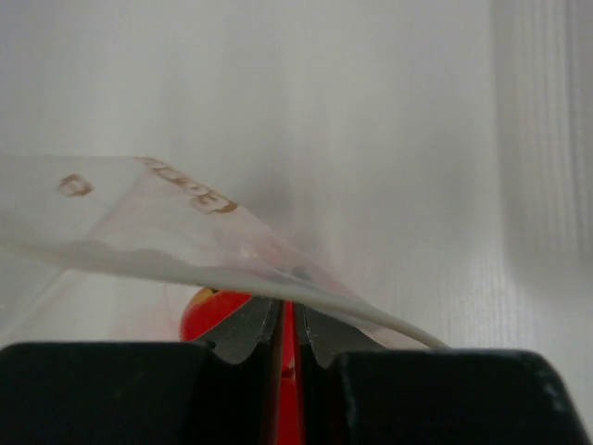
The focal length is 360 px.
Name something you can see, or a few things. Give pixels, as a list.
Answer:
- red fruit [206,313]

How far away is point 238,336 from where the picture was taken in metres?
0.079

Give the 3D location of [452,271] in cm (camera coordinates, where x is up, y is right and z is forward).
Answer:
(-3.5, 11.9, 27.6)

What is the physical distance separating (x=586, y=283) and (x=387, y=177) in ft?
0.524

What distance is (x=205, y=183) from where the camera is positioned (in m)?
0.320

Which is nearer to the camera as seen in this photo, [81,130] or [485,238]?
[485,238]

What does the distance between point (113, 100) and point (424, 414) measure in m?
0.389

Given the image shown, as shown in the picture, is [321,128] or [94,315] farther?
[94,315]

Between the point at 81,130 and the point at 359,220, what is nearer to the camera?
the point at 359,220

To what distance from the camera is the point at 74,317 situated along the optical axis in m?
0.344

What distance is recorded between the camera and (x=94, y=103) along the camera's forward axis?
0.348 m

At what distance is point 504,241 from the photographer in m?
0.269

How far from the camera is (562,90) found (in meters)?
0.264

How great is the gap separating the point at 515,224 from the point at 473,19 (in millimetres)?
162

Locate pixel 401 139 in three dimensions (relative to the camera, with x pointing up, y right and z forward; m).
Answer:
(0.068, 0.083, 0.287)

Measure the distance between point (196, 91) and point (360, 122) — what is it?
150 mm

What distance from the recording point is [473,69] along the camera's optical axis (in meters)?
0.277

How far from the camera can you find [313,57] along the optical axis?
304mm
